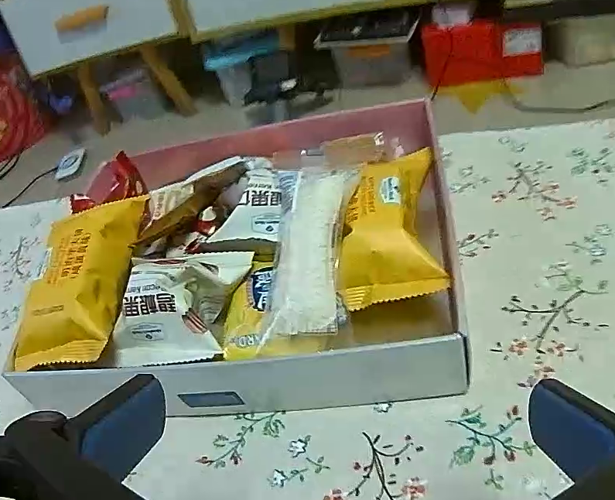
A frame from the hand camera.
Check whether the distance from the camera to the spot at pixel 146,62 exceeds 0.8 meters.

Yes.

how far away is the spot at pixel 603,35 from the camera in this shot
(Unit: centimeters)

It's roughly 95 centimeters from the lens.

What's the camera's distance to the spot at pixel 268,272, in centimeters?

Its depth is about 32 centimeters.

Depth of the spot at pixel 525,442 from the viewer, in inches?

9 inches.

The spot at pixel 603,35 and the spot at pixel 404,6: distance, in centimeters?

Looks like 40 centimeters.

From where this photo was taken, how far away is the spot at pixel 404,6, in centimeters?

Estimated at 100 centimeters.

